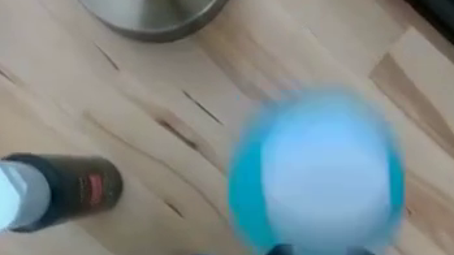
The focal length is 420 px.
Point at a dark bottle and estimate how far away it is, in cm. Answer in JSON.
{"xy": [25, 193], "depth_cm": 15.6}
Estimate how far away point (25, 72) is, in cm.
24.4
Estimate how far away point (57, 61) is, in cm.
24.5
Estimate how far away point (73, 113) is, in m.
0.247
